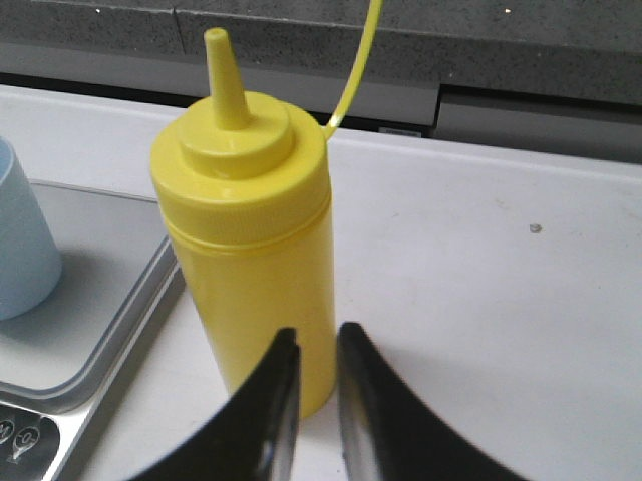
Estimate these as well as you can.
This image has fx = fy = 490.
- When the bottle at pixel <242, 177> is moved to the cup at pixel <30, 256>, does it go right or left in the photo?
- Left
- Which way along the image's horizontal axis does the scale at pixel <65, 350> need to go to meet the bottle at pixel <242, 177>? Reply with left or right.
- Right
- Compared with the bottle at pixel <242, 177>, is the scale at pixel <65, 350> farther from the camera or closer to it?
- Farther
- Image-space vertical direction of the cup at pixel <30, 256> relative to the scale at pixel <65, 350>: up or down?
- Up
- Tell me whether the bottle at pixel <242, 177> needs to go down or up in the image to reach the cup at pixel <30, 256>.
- Down
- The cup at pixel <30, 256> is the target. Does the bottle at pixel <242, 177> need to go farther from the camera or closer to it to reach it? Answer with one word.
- Farther
